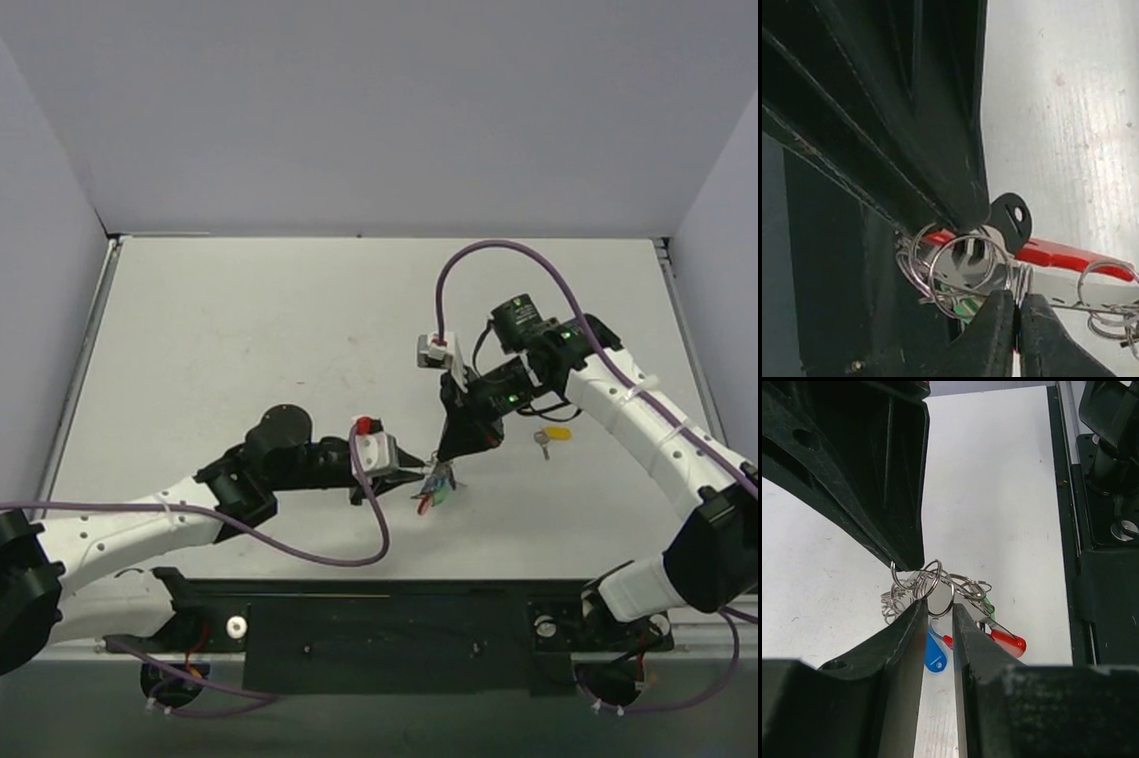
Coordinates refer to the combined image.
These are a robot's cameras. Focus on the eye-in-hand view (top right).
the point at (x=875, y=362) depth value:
39.6 centimeters.
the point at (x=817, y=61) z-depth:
12.0 centimeters.
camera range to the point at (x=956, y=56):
15.0 centimeters.
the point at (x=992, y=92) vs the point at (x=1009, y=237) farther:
The point at (x=992, y=92).
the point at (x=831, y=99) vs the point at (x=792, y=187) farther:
The point at (x=792, y=187).
